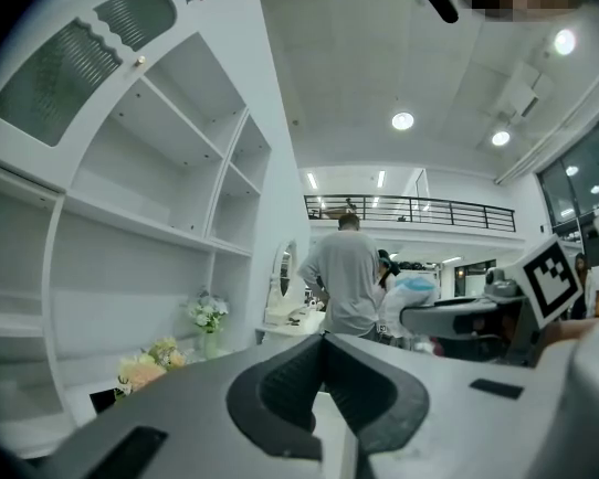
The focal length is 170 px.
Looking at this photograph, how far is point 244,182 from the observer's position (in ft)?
2.466

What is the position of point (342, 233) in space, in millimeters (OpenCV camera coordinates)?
(320, -48, 1226)

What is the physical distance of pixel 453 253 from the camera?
408.9 centimetres

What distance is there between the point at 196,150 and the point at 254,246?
0.487 m

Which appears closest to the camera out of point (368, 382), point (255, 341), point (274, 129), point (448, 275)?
point (368, 382)

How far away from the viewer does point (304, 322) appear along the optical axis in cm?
146.7

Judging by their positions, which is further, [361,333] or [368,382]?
[361,333]

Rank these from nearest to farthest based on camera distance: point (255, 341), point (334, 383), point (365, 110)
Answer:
point (334, 383), point (255, 341), point (365, 110)

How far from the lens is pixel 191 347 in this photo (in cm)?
65.5

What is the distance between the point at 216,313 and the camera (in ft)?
2.000

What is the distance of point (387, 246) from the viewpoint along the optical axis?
4.598m

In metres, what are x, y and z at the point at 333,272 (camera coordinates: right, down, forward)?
(0.235, 0.229, 1.133)

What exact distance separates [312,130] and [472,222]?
5717 mm

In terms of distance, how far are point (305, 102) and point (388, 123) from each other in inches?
98.22

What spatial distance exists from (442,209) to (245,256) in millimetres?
5516

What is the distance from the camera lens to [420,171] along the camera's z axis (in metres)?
4.794

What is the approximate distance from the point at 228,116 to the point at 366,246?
3.730ft

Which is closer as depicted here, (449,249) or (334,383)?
(334,383)

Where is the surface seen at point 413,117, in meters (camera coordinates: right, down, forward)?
(3.165, -3.611, 3.553)

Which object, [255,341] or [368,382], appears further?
[255,341]

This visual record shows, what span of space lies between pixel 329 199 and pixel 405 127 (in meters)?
2.955

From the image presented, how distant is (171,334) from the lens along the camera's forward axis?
0.592m

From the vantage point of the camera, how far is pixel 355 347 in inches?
3.08
